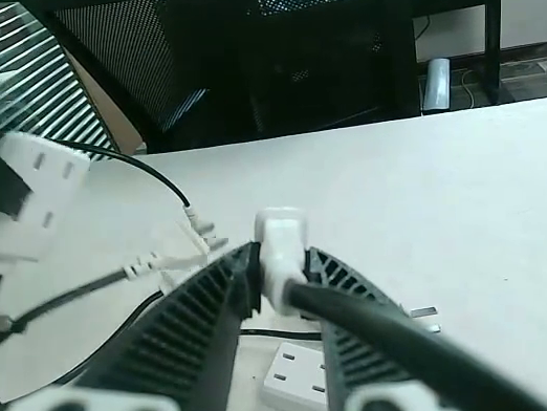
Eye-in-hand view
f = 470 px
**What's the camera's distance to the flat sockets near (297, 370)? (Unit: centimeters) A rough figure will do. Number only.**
25

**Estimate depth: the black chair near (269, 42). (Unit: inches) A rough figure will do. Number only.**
23

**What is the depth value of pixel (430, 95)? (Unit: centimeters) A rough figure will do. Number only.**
75

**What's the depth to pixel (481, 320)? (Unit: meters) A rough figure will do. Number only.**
0.27

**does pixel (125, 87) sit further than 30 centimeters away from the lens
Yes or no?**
Yes.

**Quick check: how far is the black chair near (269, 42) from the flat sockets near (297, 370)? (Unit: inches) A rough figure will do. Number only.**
17

